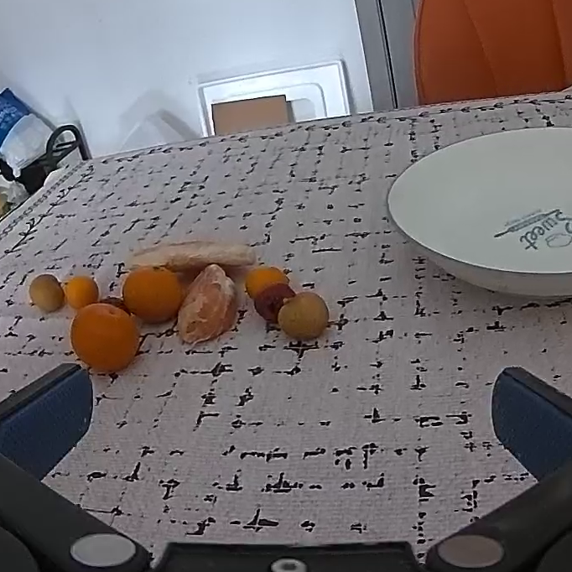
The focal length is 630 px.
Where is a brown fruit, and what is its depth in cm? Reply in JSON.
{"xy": [305, 319], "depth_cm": 33.7}
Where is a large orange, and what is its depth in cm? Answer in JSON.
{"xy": [105, 335], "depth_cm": 34.3}
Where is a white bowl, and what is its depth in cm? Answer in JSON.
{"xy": [538, 214], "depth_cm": 40.0}
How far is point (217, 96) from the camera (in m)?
1.93
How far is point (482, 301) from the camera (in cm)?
33.9
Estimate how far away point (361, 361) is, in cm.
31.6
